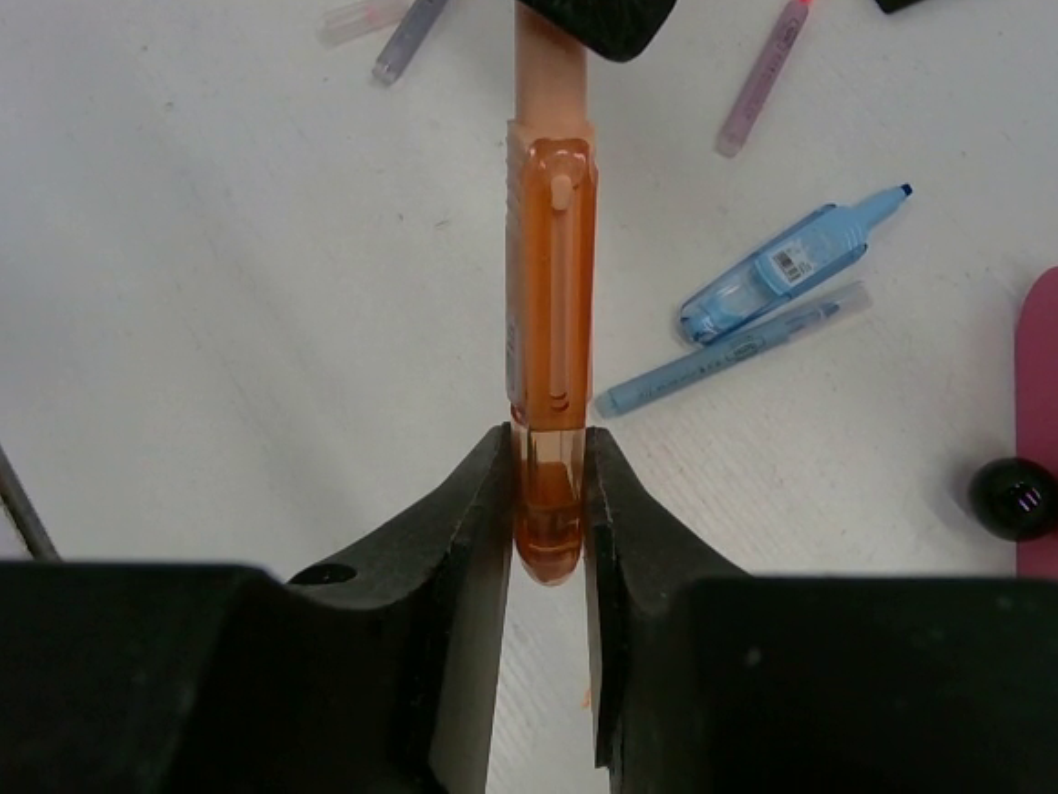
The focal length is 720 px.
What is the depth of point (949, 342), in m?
0.30
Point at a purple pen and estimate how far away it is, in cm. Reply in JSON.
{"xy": [732, 137], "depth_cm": 31.2}
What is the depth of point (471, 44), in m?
0.33
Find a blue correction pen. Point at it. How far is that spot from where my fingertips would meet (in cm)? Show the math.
Where the fingertips would meet: at (550, 446), depth ≈ 14.9 cm
Blue correction pen: at (825, 241), depth ≈ 29.3 cm
Forward = object depth − fingertip depth = 29.3 − 14.9 = 14.4 cm
Right of the fingertips ≈ 10.7 cm
Down from the fingertips ≈ -6.8 cm
Total distance = √(forward² + right² + down²) = √(14.4² + 10.7² + (-6.8)²) = 19.2 cm
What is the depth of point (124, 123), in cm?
32.6
